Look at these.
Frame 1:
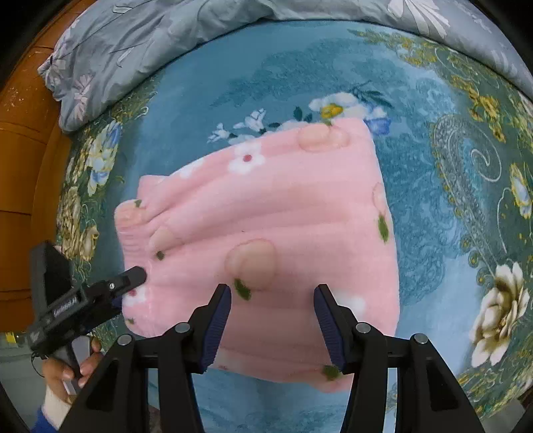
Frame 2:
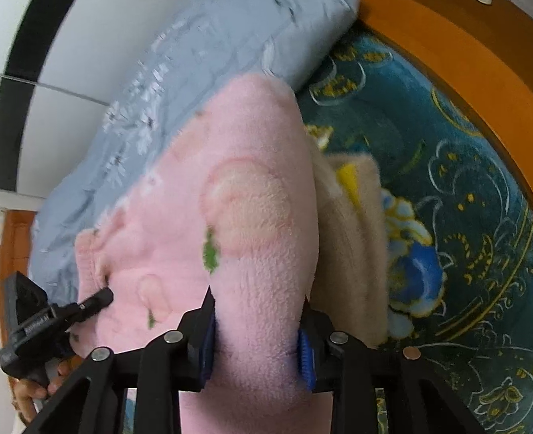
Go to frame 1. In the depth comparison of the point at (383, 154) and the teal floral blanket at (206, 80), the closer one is the point at (383, 154).
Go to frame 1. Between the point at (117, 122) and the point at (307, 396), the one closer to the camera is the point at (307, 396).
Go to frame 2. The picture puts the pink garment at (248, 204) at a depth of 4 inches.
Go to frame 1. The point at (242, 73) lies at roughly 10 inches from the camera.
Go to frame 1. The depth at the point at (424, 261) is 7 inches.
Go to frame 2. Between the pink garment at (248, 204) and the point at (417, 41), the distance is 15 inches.
